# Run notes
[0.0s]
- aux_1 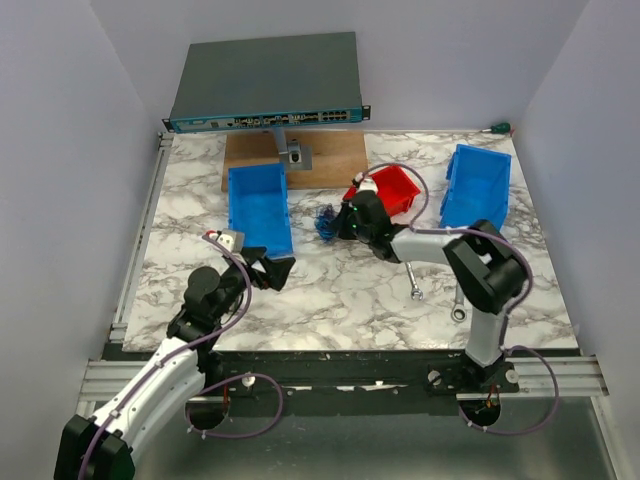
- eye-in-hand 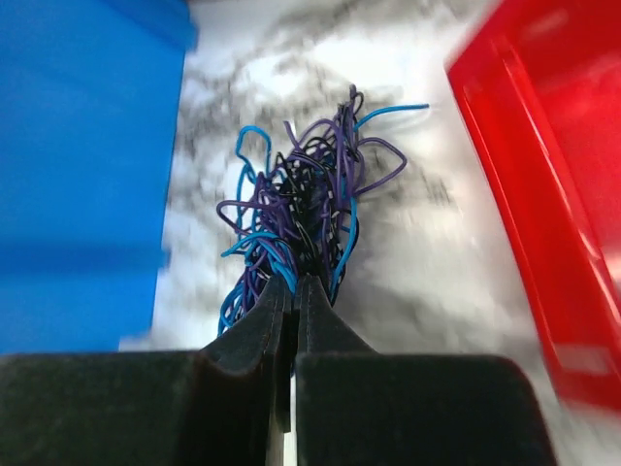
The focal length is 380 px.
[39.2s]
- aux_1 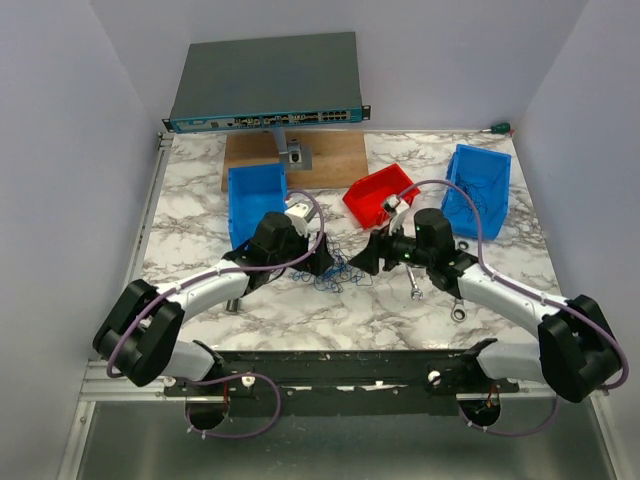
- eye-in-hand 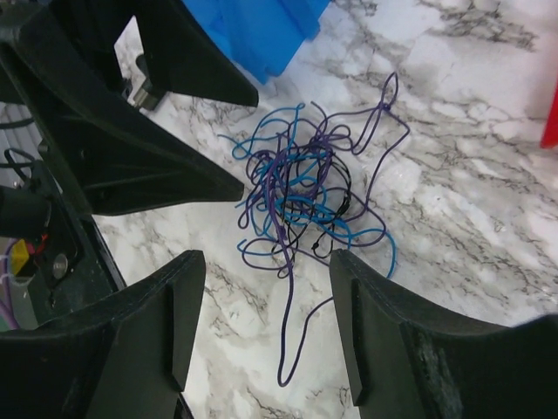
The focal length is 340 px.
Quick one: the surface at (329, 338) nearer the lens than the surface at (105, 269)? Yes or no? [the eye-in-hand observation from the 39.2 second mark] yes
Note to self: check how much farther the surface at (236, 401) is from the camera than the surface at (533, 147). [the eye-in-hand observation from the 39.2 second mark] about 63 mm
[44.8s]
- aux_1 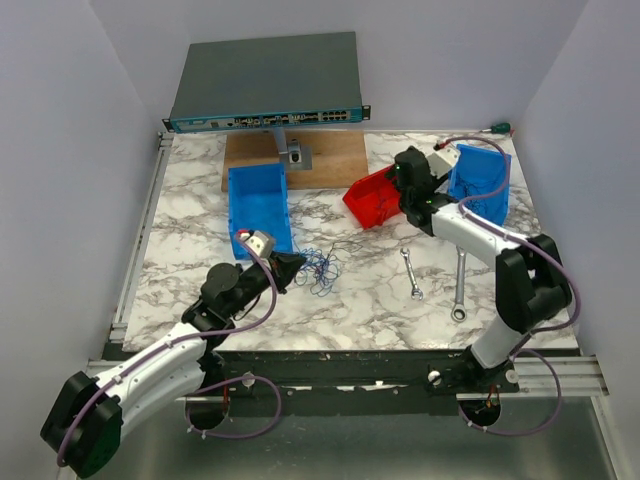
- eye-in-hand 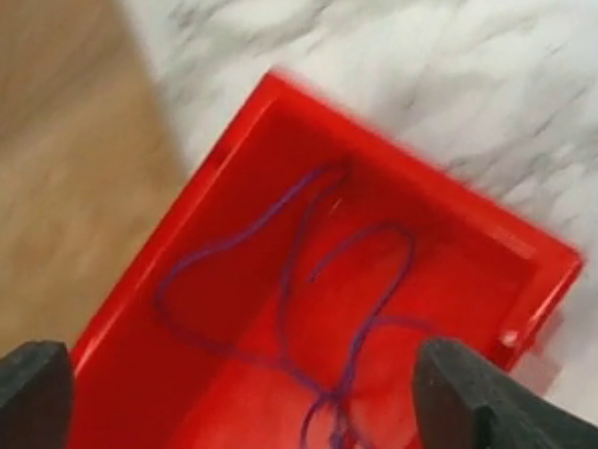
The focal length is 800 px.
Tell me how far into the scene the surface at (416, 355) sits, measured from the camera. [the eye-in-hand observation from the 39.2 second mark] about 55 mm
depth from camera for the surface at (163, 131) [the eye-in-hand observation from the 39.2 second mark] about 162 mm
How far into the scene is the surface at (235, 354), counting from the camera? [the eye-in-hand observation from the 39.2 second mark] about 281 mm
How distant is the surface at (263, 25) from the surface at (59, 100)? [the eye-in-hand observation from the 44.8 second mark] about 108 mm
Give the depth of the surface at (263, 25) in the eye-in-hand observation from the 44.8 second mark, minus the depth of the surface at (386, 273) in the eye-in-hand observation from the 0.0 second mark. 196 mm
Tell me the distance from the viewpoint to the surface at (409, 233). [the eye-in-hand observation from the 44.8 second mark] about 305 mm
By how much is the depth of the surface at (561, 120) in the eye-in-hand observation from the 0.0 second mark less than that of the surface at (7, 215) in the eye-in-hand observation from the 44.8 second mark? 238 mm
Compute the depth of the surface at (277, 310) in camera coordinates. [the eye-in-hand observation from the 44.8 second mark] about 320 mm
